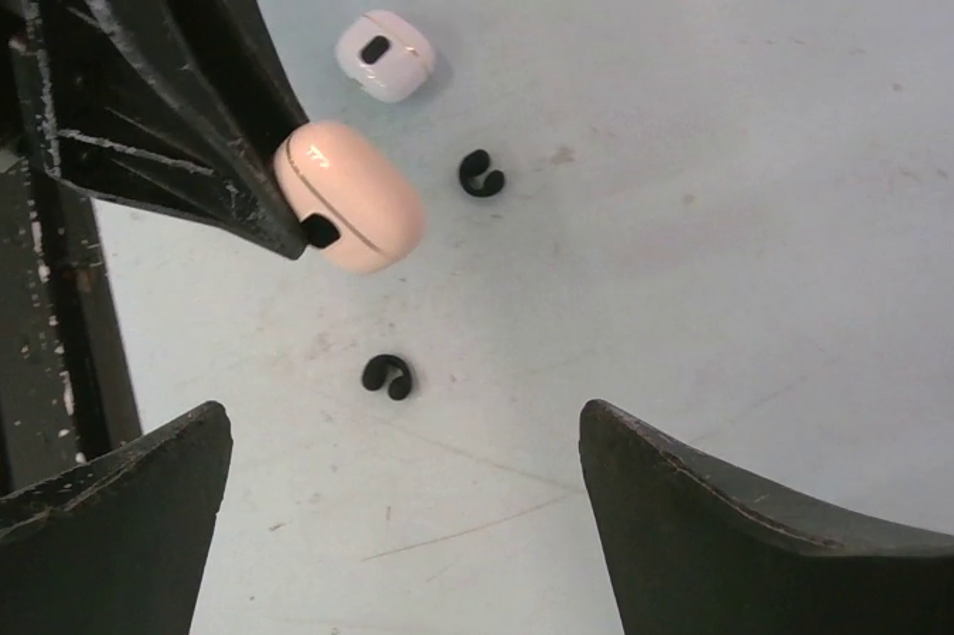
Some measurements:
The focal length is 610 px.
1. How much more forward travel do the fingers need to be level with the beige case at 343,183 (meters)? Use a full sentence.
In the gripper's forward direction, the gap from the tips to the beige case at 343,183 measures 0.075 m.
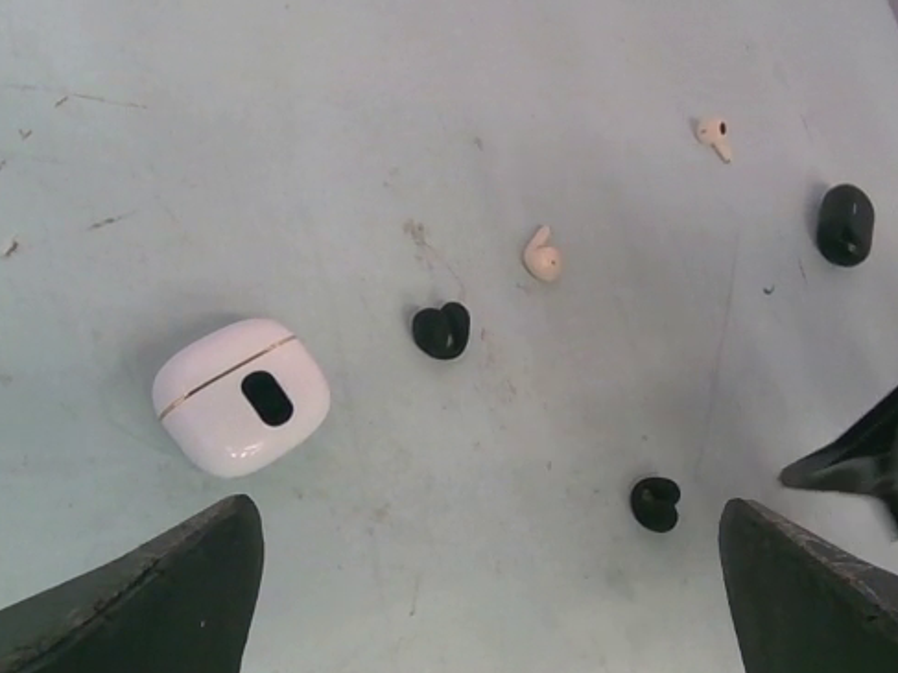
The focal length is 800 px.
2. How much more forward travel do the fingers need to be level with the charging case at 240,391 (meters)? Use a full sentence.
In the gripper's forward direction, the gap from the tips to the charging case at 240,391 measures 0.085 m.
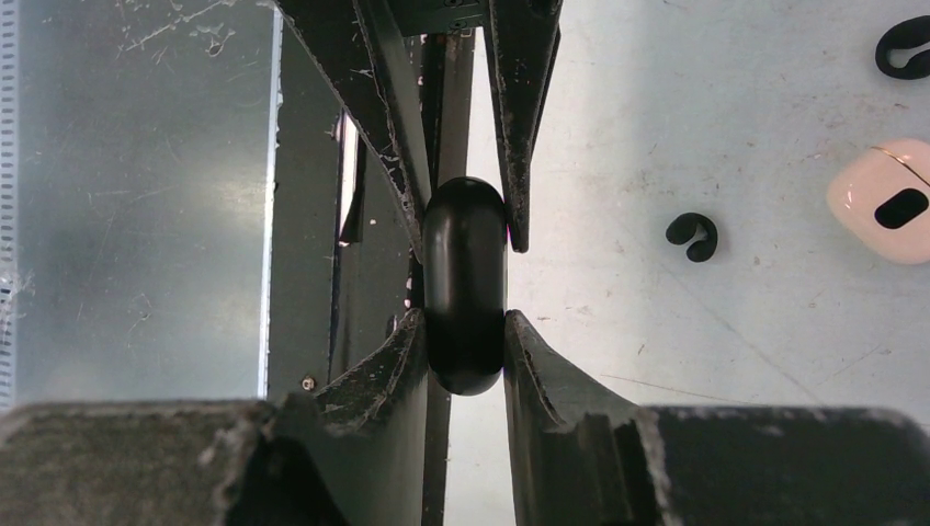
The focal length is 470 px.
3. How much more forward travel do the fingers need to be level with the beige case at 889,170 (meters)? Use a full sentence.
In the gripper's forward direction, the gap from the tips to the beige case at 889,170 measures 0.080 m.
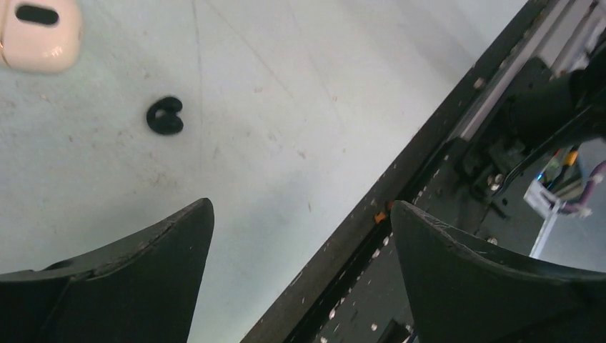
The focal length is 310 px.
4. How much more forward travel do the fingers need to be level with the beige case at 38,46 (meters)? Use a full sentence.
In the gripper's forward direction, the gap from the tips to the beige case at 38,46 measures 0.082 m.
